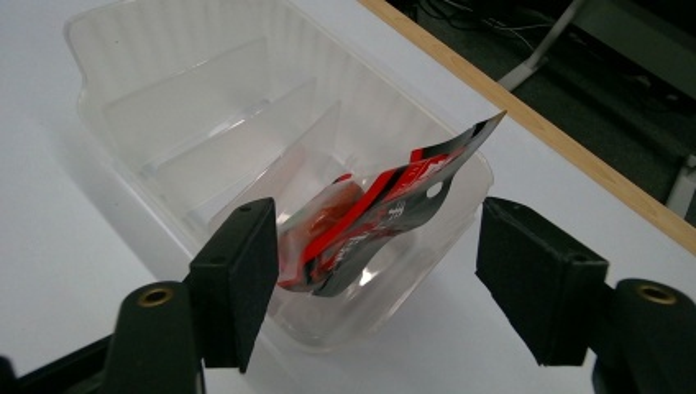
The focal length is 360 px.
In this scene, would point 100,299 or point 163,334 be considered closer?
point 163,334

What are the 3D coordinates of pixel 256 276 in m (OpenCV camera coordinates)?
(-0.021, 0.018, 0.082)

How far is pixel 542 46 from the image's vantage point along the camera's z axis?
148.2 centimetres

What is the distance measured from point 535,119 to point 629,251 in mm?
172

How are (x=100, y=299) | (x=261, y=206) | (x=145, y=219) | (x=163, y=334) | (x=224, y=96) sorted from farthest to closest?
(x=224, y=96), (x=145, y=219), (x=100, y=299), (x=261, y=206), (x=163, y=334)

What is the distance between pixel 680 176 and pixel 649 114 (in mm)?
351

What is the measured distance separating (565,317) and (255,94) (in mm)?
286

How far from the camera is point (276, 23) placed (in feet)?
0.86

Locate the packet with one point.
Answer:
(386, 210)

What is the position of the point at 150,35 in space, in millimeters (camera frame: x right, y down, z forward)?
(-130, -108, 234)

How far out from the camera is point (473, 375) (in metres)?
0.24

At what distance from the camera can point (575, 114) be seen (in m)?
1.48

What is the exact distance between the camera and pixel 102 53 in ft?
0.72

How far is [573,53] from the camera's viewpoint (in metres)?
1.71

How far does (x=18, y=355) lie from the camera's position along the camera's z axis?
19.3 centimetres

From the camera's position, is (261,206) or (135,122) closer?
(261,206)

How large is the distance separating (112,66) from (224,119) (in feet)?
0.28

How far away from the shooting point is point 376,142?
25.8 cm
